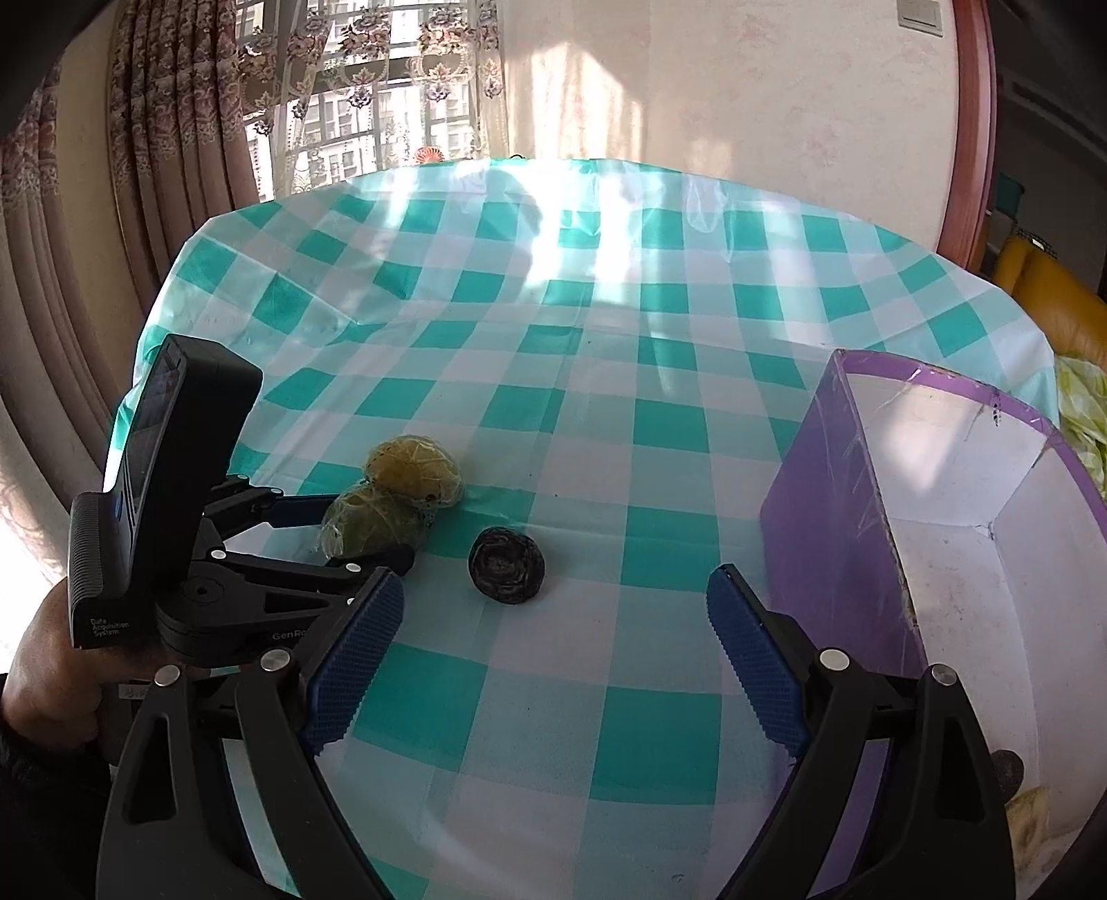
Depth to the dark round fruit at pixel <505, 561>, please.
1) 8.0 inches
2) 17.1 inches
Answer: 1
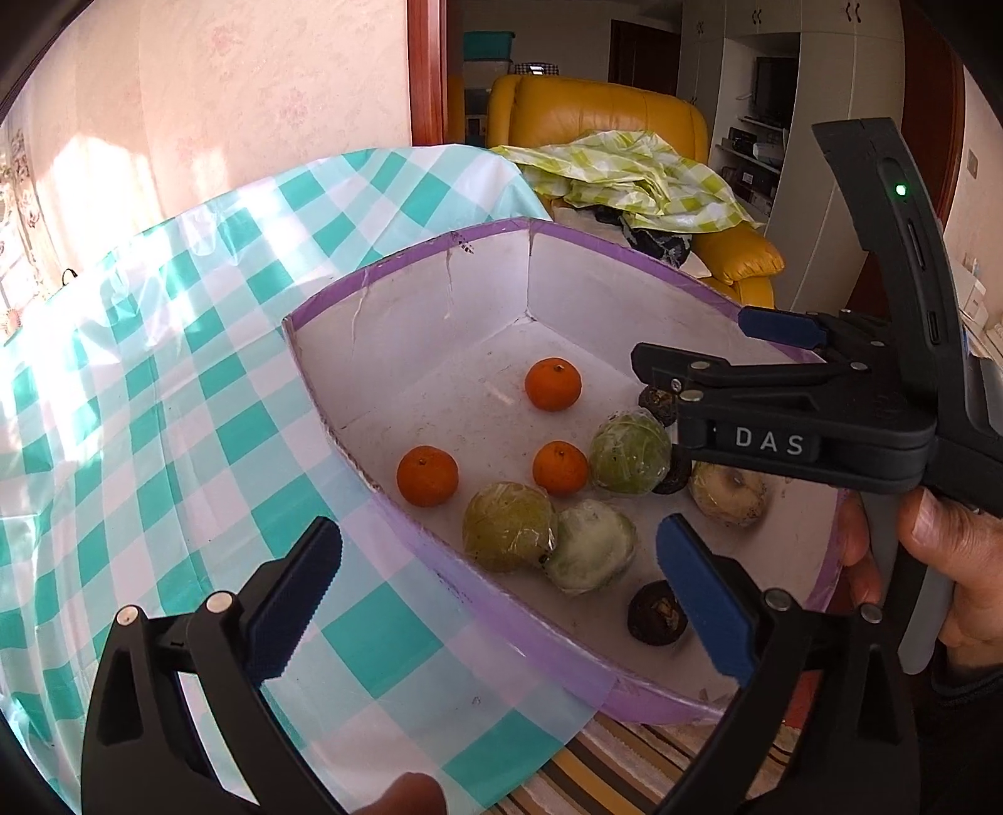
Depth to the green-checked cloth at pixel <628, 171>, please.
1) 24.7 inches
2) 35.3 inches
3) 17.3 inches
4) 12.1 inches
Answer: 2
